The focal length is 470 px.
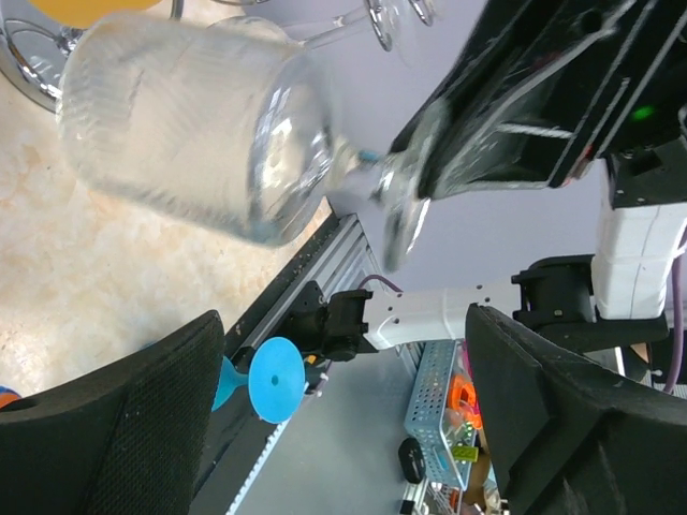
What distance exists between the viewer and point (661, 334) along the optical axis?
0.43m

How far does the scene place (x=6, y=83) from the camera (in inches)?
16.31

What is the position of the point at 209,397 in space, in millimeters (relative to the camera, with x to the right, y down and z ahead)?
(-38, 40, 132)

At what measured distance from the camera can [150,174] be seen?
0.14 metres

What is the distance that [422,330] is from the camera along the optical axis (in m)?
0.56

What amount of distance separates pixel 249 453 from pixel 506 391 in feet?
1.78

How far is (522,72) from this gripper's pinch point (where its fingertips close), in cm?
10.1

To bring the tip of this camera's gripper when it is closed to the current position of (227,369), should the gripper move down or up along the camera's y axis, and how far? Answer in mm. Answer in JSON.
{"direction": "down", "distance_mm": 88}

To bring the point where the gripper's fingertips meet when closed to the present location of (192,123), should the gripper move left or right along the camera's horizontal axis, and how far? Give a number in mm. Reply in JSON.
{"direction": "left", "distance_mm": 46}

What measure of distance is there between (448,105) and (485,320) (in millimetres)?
73

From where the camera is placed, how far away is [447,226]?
87.1cm

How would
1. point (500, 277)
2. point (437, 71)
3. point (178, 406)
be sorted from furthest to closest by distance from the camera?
point (500, 277) → point (437, 71) → point (178, 406)

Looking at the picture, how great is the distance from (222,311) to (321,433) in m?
0.27

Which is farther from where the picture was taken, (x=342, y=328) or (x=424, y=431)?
(x=424, y=431)

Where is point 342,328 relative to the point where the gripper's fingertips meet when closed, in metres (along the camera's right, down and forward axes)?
(-0.003, 0.073, 0.452)

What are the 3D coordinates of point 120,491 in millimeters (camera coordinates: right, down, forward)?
(-38, 40, 79)

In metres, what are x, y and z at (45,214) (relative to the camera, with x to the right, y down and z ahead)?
(-0.273, -0.040, 0.427)

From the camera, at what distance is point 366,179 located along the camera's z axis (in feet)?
0.50

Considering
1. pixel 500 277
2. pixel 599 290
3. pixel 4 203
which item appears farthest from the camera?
pixel 500 277

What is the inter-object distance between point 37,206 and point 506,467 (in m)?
0.45

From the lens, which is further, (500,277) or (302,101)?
(500,277)

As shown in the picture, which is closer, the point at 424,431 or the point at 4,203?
the point at 4,203

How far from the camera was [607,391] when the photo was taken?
3.10 inches

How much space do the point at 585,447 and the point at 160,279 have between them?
1.672 feet

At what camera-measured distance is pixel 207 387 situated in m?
0.13

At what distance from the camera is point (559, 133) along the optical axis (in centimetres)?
18.4

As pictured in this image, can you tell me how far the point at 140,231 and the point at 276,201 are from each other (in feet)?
1.37
